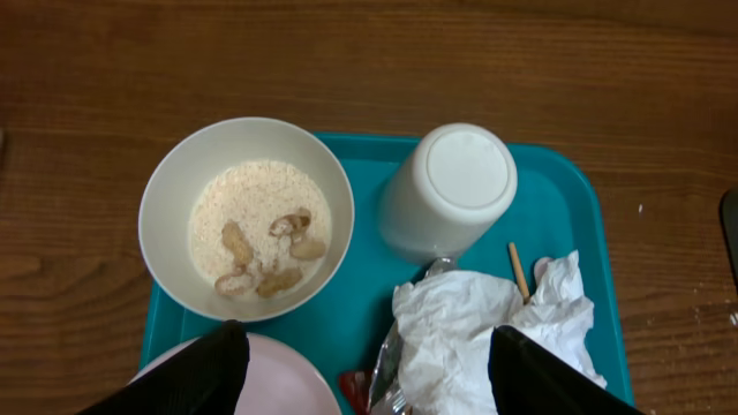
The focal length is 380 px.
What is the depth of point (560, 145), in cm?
30.7
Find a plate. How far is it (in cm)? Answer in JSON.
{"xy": [285, 386], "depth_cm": 21.3}
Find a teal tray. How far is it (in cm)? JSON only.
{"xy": [334, 329], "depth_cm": 24.4}
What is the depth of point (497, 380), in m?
0.09
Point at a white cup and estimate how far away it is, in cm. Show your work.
Pixel: (450, 191)
Edges: (408, 156), (484, 232)
Size in the image = √((484 − 408)² + (232 − 156)²) = 107 px
Real size ≈ 5.7 cm
Distance from the camera = focal length × real size / size in the image = 380 × 5.7 / 107 = 20.2 cm
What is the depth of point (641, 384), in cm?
25.8
